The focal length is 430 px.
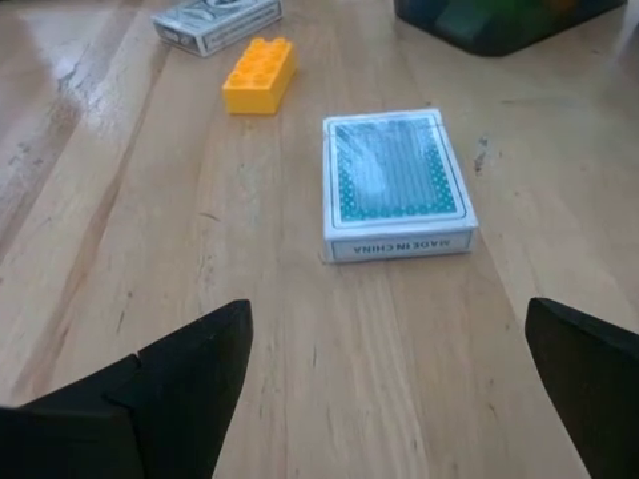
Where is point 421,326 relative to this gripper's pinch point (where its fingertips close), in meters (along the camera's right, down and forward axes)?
(0.023, 0.016, 0.063)

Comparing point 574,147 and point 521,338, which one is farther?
point 574,147

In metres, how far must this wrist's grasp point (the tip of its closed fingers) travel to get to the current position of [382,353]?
0.06

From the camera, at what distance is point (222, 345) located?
0.09 metres

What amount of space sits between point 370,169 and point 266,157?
0.240 feet

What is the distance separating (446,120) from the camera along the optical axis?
26.3 centimetres

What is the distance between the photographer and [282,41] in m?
0.30

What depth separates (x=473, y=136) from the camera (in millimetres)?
249

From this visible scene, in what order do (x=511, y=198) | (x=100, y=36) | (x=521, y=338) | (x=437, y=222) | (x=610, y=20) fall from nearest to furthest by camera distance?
(x=521, y=338) → (x=437, y=222) → (x=511, y=198) → (x=610, y=20) → (x=100, y=36)

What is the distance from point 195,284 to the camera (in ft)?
0.66

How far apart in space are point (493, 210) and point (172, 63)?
0.28 m

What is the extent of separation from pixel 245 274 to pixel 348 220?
0.05 meters

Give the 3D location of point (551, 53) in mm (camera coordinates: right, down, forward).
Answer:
(169, -135, 303)

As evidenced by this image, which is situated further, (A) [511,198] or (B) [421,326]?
(A) [511,198]

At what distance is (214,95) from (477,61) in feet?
0.62

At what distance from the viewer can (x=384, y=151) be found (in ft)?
0.72

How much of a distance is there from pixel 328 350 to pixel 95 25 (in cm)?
41.2

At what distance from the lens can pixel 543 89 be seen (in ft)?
0.90

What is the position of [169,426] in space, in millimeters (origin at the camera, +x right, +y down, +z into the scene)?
(-24, 30, 69)

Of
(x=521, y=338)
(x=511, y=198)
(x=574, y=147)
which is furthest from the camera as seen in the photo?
(x=574, y=147)

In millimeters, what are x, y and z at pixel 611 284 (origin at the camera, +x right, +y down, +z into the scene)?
(123, 19, 173)

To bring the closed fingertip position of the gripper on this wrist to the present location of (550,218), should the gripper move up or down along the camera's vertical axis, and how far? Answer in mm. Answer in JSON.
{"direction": "up", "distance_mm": 29}

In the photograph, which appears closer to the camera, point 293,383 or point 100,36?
point 293,383

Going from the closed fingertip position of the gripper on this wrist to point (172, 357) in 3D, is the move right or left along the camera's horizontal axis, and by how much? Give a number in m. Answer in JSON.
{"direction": "left", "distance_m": 0.042}

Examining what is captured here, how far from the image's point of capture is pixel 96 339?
18.6 cm

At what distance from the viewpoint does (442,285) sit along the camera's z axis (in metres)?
0.18

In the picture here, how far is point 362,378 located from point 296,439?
3.2 cm
